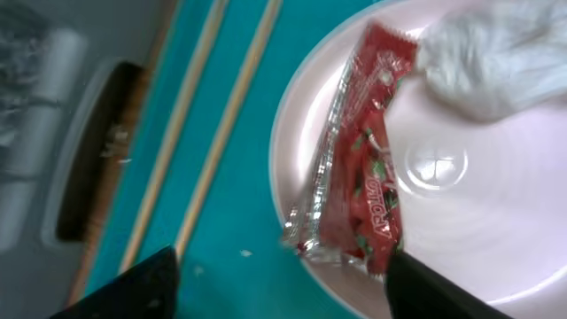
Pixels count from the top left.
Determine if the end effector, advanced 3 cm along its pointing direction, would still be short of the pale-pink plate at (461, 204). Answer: Yes.
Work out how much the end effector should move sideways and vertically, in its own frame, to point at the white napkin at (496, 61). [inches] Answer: Right 3.6 in and up 2.3 in.
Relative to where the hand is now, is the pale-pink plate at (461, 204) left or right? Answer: Right.
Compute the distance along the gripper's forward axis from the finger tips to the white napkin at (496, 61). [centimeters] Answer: 5.8 cm.
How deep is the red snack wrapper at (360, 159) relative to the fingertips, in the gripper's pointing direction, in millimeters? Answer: 74 mm.
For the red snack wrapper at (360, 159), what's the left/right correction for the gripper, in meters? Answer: Right 0.044 m.
